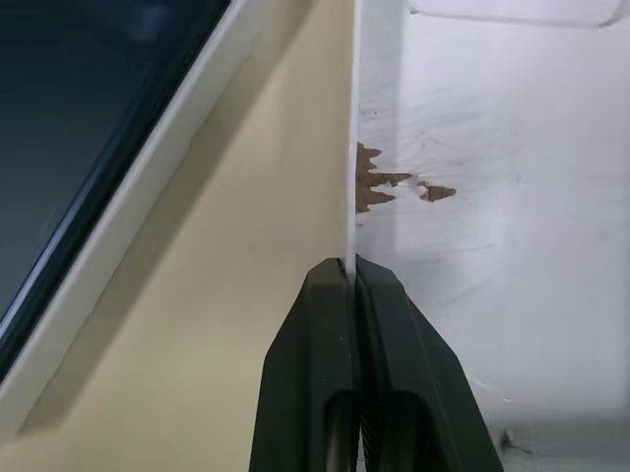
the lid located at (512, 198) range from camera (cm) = 11
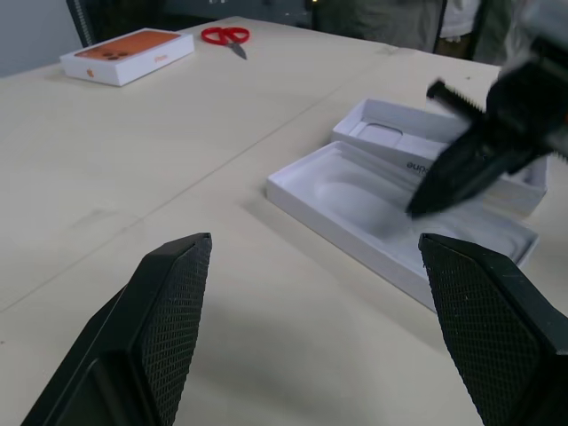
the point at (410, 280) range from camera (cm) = 21
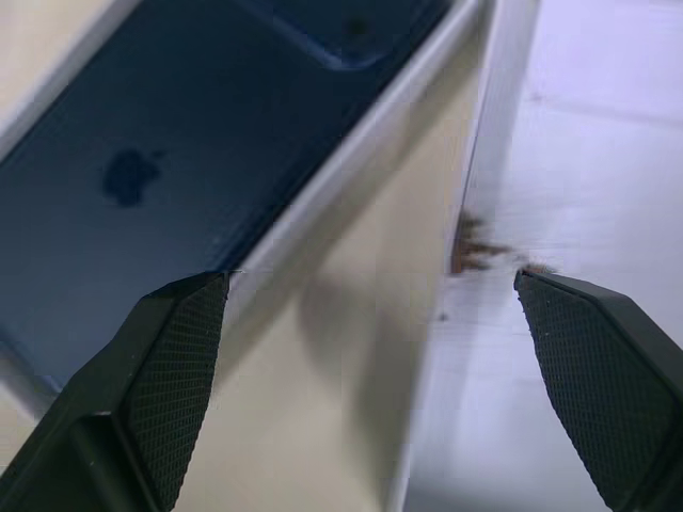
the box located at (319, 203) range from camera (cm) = 12
